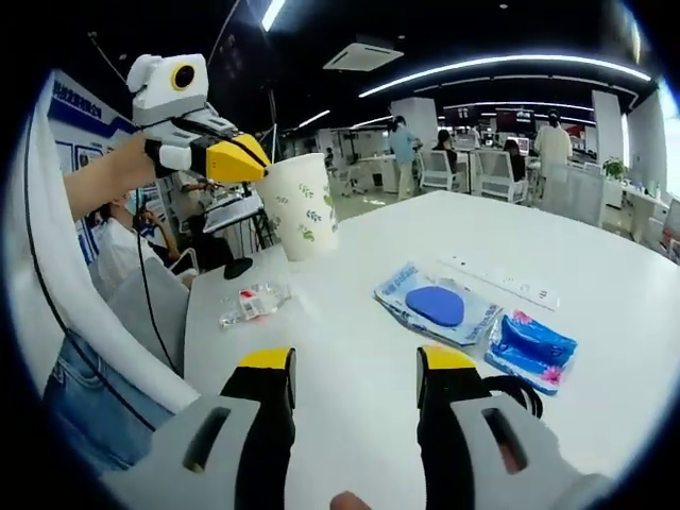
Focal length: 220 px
Which is farther from the spot the photo was taken from, pixel <353, 371> or the white paper cup at <301, 207>?
Answer: Pixel <353, 371>
Which is farther from the spot the photo was taken from, pixel <238, 338> or pixel <179, 312>?
Answer: Pixel <179, 312>
Which is farther from the spot the photo was taken from, pixel <460, 207> or the white table at <351, 350>?
Answer: Pixel <460, 207>
Which is farther from the spot the photo was taken from, pixel <181, 138> or pixel <237, 306>?
Answer: Pixel <237, 306>
If you stretched a string from the white table at <351, 350> straight to pixel <353, 371>, how long would it be, in millimeters?
Answer: About 39 mm
How far apart, point to point, are pixel <460, 207> and the white paper cup at <301, 207>, in millimeters?
Answer: About 806 mm
